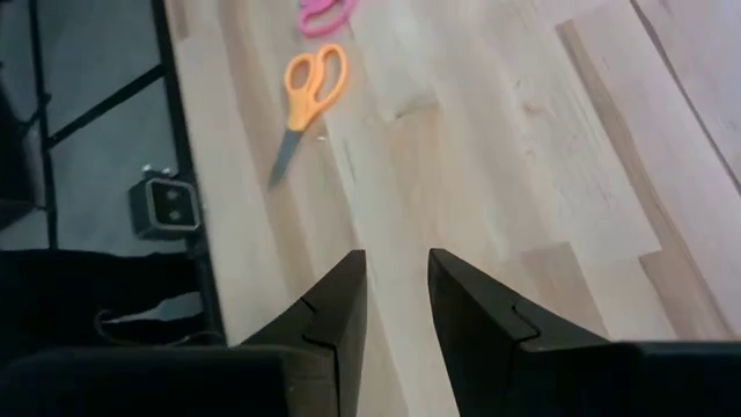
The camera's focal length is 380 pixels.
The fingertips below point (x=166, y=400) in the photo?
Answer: No.
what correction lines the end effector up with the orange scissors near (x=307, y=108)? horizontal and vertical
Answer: 2.4 in left, 0.9 in up.
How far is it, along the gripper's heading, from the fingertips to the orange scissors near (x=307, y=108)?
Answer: 8.8 in.
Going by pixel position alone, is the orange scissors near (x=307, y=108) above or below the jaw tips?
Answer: Above.
